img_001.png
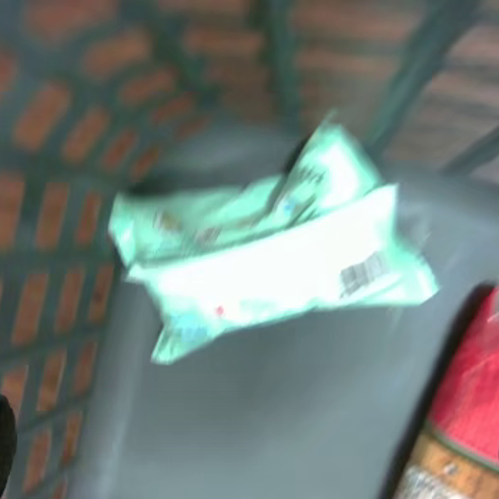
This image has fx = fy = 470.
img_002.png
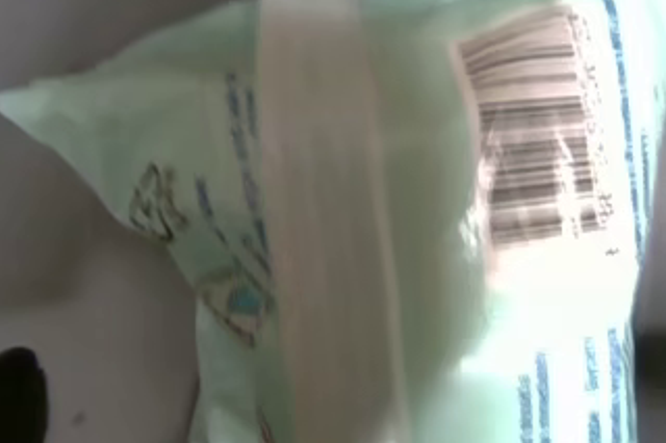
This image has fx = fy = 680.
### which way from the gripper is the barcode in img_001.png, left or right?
right

